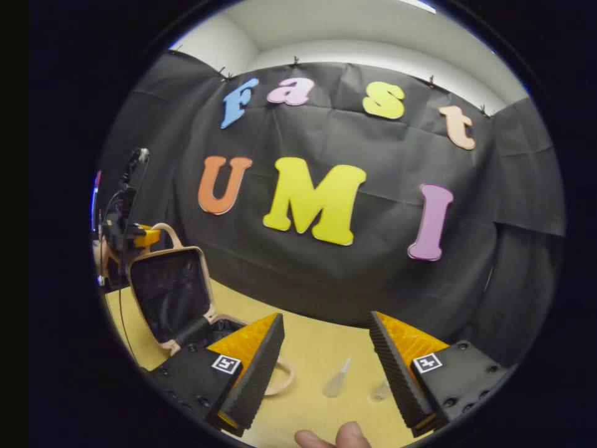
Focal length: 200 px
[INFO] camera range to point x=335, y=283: 0.779 m
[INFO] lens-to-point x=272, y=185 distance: 0.876 m
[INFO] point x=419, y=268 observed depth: 0.681 m
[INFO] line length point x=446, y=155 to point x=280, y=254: 0.852 m
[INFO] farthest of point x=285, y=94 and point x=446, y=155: point x=285, y=94
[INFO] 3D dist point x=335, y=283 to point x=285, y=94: 1.059 m
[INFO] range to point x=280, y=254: 0.850 m
